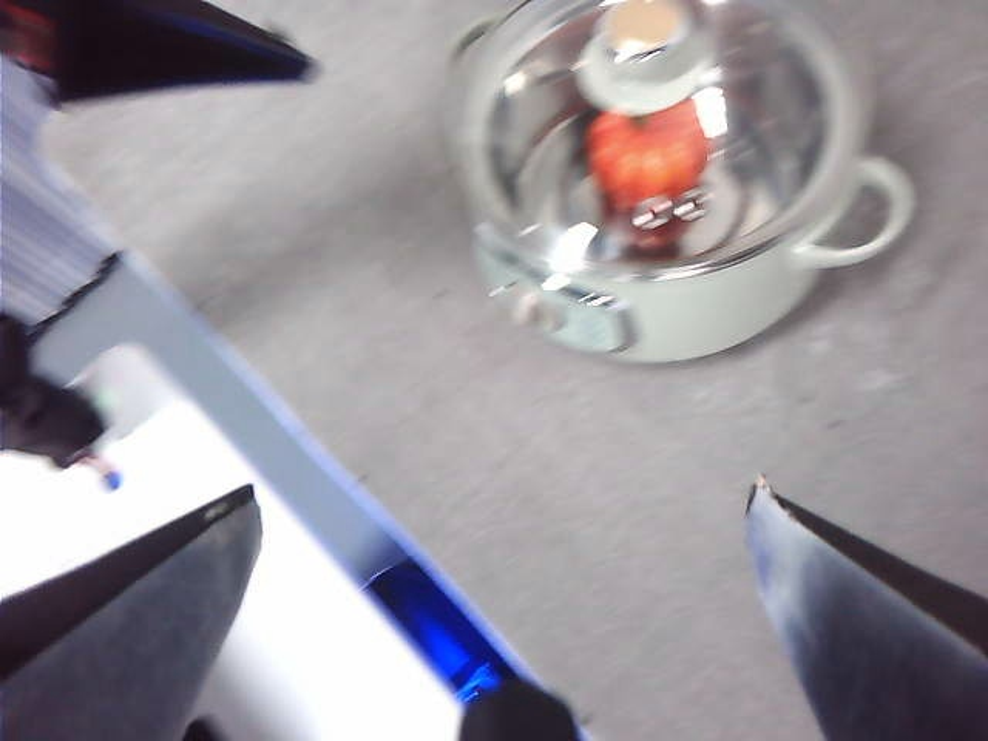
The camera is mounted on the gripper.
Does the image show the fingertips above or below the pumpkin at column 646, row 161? Below.
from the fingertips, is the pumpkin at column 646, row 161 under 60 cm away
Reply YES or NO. YES.
